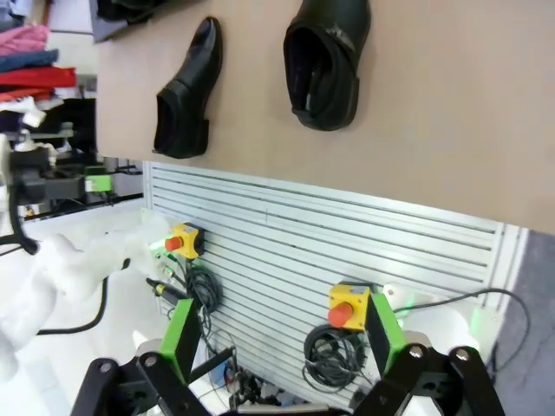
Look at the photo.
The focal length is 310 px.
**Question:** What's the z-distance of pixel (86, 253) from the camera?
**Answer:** 715 millimetres.

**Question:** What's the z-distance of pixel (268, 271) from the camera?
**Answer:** 750 millimetres.

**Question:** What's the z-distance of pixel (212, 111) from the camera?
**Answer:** 565 millimetres.

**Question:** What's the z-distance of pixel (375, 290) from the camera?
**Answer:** 592 millimetres.

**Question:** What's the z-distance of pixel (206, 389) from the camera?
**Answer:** 894 millimetres.

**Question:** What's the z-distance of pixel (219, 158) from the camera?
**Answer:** 578 millimetres.

